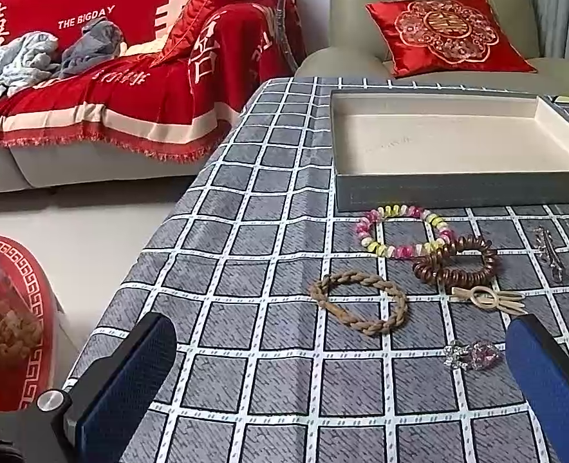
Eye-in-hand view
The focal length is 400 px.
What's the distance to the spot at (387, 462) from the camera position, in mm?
165 millimeters from the camera.
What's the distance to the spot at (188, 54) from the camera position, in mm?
1093 millimeters from the camera.
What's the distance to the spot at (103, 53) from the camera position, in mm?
1314 millimeters from the camera.
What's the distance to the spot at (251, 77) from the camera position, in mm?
986 millimeters from the camera.
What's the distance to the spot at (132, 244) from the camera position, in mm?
1202 millimeters from the camera.
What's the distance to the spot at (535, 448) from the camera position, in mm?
150 millimeters from the camera.
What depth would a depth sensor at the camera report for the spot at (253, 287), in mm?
It's about 273 millimeters away.
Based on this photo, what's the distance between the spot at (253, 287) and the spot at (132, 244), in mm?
roughly 1038 millimeters
